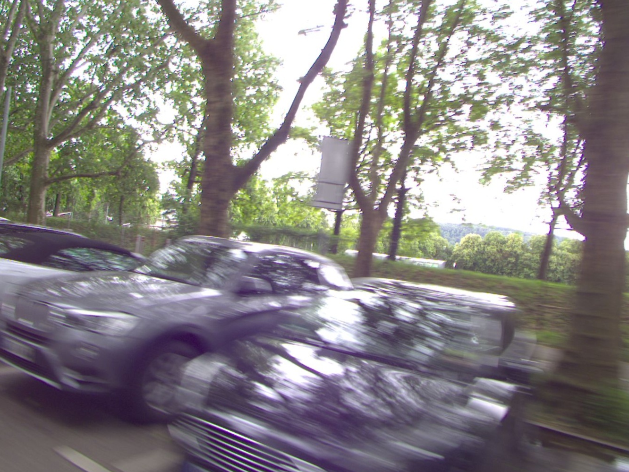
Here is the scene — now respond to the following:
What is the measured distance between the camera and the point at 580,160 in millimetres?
6174

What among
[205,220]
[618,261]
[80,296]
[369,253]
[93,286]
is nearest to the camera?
[80,296]

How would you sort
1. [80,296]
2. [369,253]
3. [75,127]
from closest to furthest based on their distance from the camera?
1. [80,296]
2. [369,253]
3. [75,127]

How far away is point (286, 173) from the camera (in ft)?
112

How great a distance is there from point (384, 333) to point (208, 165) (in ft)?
20.0

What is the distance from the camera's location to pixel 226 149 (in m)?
9.47

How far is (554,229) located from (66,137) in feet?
91.4

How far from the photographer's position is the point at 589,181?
609 cm

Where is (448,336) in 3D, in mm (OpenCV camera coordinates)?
(1433, 1036, 4956)

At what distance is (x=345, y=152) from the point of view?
8397mm

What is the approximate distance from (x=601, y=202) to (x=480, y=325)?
3753mm

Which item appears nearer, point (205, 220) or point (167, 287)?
point (167, 287)

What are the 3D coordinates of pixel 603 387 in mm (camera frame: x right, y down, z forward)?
(3483, 1761, 5587)

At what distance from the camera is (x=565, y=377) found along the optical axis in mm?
5943

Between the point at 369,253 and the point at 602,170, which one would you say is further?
the point at 369,253

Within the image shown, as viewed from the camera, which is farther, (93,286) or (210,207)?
(210,207)

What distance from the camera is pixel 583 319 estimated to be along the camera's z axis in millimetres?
5901

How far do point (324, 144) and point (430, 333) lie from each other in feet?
14.2

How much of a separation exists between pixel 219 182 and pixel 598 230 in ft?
21.5

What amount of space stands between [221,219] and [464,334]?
626cm

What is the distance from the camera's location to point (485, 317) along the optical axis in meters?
3.35

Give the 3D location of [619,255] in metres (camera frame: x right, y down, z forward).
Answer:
(3.80, 0.24, 5.83)

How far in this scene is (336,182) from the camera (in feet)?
27.5
